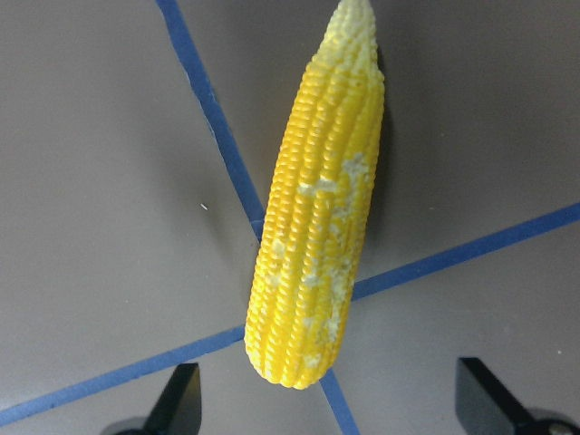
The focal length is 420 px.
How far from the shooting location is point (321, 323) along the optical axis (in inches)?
7.82

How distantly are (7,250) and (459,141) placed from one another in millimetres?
260

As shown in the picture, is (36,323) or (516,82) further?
(36,323)

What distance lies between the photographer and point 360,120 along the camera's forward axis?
0.183 m

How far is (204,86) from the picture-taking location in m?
0.218

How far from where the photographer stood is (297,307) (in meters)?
0.195

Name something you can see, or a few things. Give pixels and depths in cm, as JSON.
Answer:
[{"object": "corn", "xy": [317, 217], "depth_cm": 18.6}]

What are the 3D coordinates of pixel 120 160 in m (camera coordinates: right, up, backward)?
(-0.093, 0.032, -0.228)

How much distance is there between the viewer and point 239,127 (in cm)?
22.3

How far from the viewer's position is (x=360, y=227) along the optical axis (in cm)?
19.7

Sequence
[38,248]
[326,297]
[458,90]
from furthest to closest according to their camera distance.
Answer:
[38,248] > [458,90] > [326,297]

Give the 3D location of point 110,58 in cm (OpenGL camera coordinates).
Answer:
(-9.4, 8.3, -21.6)

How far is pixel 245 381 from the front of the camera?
260mm

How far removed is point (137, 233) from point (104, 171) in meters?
0.038

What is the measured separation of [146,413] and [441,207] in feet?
0.725

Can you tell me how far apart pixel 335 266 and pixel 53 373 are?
196 mm

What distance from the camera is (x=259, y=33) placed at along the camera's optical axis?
0.212 m

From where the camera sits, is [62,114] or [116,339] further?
[116,339]
